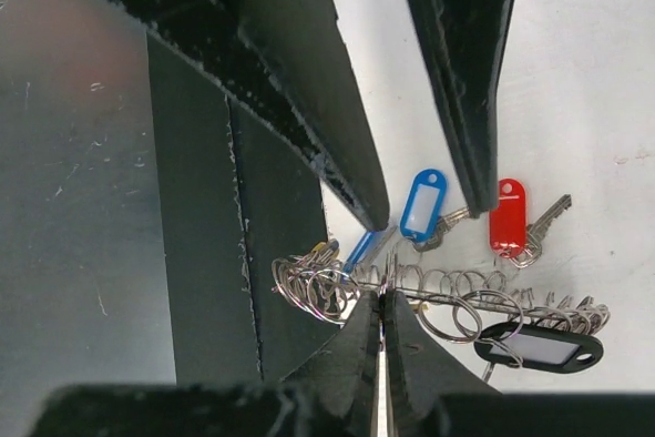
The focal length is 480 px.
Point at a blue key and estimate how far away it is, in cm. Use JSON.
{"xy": [423, 205], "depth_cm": 29.5}
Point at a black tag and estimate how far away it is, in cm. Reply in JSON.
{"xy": [538, 348], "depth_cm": 16.3}
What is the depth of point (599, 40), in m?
0.29
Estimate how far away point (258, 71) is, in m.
0.09
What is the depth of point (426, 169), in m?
0.31
